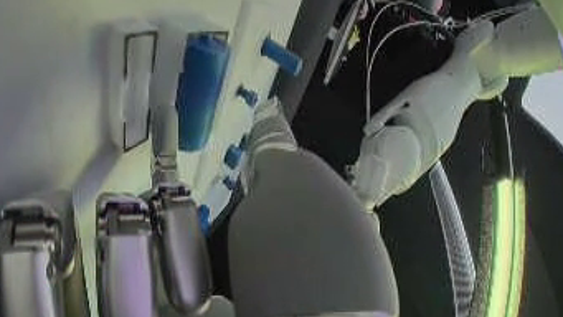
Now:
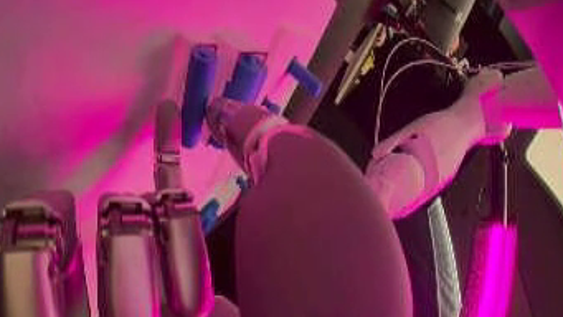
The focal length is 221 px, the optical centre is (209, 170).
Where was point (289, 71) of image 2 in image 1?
[265, 53]
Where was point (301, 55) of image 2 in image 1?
[277, 34]
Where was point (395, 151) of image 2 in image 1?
[388, 124]
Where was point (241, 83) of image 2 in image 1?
[200, 69]
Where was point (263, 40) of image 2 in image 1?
[223, 18]
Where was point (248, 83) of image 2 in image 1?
[208, 68]
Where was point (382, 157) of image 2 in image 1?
[374, 133]
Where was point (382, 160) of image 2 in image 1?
[375, 136]
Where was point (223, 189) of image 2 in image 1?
[210, 190]
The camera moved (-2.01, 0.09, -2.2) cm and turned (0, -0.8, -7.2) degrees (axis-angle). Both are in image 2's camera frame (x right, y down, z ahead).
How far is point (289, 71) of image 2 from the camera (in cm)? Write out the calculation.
Same point in image 1: (265, 53)
Lens distortion: too large to triangulate
Depth by eye ≈ 23.7 cm
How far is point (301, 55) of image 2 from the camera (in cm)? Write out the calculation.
Same point in image 1: (277, 34)
Lens distortion: too large to triangulate
Depth by eye ≈ 26.3 cm
